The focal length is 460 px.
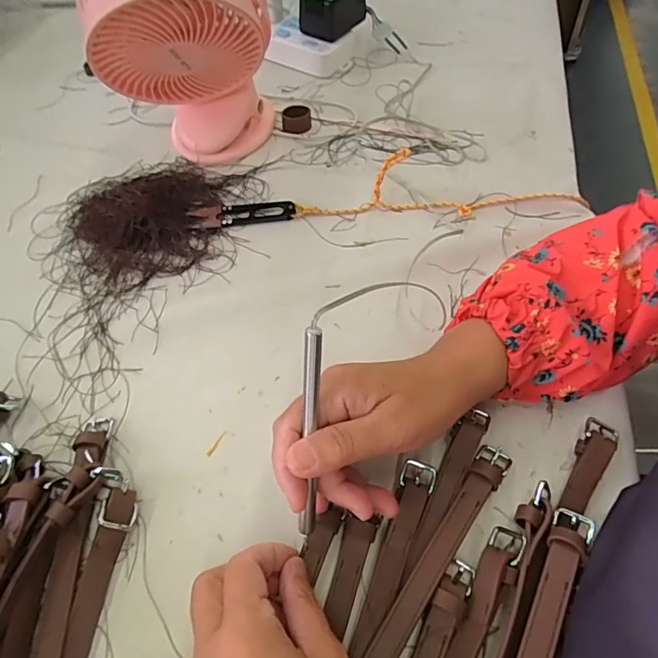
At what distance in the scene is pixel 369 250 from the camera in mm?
411

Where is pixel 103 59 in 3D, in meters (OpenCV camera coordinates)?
(-0.172, -0.205, 0.354)

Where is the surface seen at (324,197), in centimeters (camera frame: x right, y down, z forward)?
(-0.4, -12.5, 44.0)

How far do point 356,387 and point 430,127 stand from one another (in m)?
0.342

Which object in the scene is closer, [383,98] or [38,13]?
[383,98]

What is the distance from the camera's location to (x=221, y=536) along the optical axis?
295mm

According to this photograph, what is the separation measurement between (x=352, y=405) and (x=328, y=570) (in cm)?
10.4

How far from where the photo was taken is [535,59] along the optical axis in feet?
1.808

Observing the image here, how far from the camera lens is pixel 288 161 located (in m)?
0.462

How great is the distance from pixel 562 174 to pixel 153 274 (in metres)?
0.395

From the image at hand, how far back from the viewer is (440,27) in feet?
1.929

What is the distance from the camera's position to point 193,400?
345 millimetres

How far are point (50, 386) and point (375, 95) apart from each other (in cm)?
44.2

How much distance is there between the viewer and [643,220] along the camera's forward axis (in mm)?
311

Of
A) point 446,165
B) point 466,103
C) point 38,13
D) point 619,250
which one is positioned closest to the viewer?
point 619,250

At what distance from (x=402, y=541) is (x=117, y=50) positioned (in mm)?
401

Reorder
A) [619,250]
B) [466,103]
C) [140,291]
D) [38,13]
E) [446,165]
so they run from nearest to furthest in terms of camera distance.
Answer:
[619,250] < [140,291] < [446,165] < [466,103] < [38,13]

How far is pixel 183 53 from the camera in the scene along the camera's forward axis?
1.207 ft

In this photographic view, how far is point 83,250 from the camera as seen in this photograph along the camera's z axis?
0.413 metres

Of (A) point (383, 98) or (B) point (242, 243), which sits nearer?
(B) point (242, 243)

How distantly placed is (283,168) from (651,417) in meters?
0.571

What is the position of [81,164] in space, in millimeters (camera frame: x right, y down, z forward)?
(-249, -165, 468)

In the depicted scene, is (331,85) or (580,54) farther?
(580,54)
